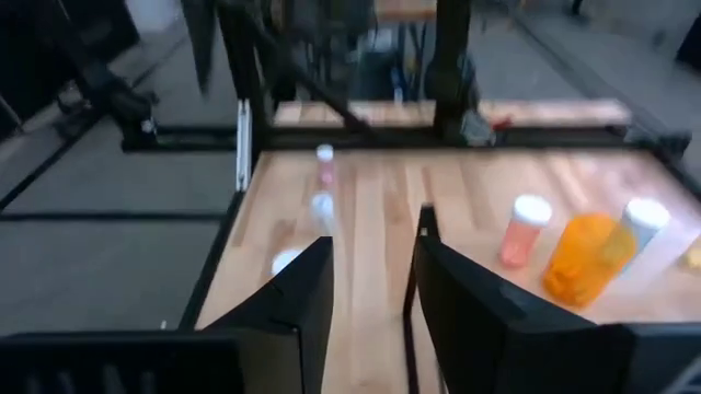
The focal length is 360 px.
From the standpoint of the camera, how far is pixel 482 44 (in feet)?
11.188

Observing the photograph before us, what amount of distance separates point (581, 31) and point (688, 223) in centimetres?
402.7

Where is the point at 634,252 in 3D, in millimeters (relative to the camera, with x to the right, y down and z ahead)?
(189, 38, 233)

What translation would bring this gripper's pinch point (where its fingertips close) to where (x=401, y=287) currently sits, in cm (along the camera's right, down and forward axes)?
(5.7, 10.1, 34.8)

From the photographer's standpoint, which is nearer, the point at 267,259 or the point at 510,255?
the point at 510,255

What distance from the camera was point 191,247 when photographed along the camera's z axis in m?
1.650

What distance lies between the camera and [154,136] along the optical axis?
2.328ft

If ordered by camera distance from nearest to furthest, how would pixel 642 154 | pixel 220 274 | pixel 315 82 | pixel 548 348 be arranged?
pixel 548 348
pixel 220 274
pixel 315 82
pixel 642 154

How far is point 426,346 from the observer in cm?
39.8

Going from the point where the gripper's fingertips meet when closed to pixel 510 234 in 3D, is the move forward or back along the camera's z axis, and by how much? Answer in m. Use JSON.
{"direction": "forward", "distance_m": 0.172}

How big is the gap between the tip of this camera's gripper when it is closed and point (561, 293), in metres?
0.231

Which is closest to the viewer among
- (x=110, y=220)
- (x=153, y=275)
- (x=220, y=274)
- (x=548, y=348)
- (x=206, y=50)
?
(x=548, y=348)

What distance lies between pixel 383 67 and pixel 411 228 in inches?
84.03

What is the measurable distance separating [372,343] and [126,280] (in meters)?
1.500

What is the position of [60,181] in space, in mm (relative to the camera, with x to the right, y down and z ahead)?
(-1698, -77, 2083)

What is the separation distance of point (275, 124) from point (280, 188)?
0.630 feet

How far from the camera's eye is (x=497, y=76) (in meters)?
2.865

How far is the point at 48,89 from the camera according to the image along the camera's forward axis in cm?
264.4

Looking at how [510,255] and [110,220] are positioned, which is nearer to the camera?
[510,255]

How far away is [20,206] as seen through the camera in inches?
75.48

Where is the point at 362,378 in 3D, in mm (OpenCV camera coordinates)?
(14, 195, 375)

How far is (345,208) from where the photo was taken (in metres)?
0.571

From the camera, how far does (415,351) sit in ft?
1.293

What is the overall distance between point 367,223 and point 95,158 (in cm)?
238.9

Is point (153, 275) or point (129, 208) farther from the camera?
point (129, 208)

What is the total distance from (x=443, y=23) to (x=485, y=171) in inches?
10.16

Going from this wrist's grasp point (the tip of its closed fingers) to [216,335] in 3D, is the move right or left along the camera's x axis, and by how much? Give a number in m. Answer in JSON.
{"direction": "left", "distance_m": 0.023}
